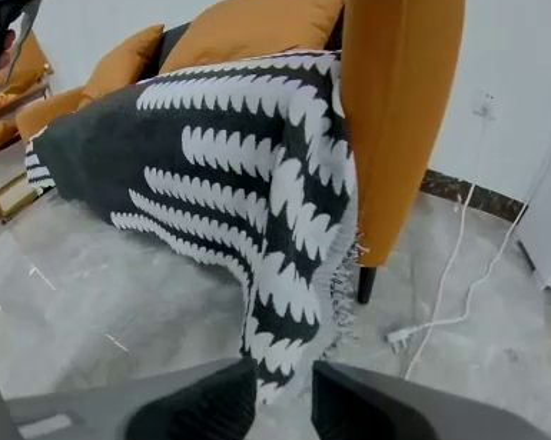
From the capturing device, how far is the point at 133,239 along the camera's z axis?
0.59 metres

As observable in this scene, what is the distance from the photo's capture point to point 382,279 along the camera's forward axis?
43.6cm

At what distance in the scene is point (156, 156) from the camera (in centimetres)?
28.9

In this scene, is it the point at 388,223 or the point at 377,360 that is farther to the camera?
the point at 377,360

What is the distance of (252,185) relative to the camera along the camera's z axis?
244mm

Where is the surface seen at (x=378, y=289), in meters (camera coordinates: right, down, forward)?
(0.220, 0.144, 0.413)

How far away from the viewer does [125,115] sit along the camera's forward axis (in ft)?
0.94

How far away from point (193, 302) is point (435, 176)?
3.012 ft

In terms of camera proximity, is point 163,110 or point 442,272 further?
point 442,272

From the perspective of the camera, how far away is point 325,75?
184 mm

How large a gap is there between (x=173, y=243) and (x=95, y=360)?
0.960ft

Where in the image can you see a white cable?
[483,279]

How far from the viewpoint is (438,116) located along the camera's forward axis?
15.6 cm

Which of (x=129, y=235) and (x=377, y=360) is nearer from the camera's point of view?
(x=377, y=360)

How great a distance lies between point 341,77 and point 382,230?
16.4 centimetres

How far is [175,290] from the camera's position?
1.426ft

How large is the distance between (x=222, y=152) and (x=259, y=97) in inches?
2.83

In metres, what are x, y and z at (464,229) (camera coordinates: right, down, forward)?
(0.633, 0.011, 0.584)
